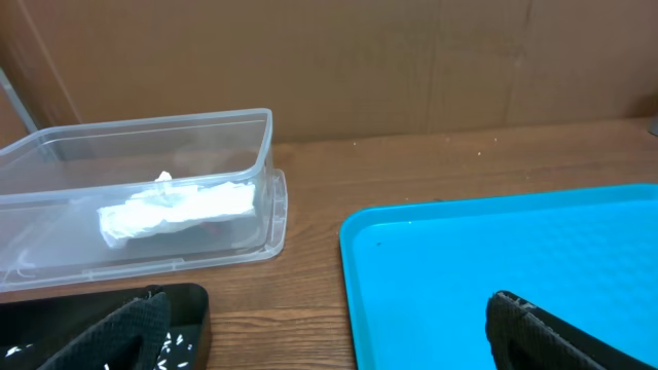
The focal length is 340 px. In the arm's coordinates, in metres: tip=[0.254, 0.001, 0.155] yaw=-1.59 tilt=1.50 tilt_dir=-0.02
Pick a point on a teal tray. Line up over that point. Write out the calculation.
Teal tray: pixel (558, 247)
Where the gripper would land: below the picture
Gap right in the picture ≈ 0.223 m
Gap up in the picture ≈ 0.192 m
Picture right, in the arm's axes = (cos(yaw), sin(yaw)) = (cos(-1.59), sin(-1.59)) = (-0.019, -1.000)
Picture up, in the arm's axes = (-sin(yaw), cos(yaw)) = (1.000, -0.019)
Move = gap right × picture right + gap up × picture up = 0.223 × (-0.019, -1.000) + 0.192 × (1.000, -0.019) = (0.188, -0.227) m
Goal = tip + move = (0.254, 0.001) + (0.188, -0.227) = (0.442, -0.226) m
Distance to move = √(0.188² + (-0.227)²) = 0.295 m
Lined up before moving (within 0.02 m)? 0.295 ≥ 0.02, so no
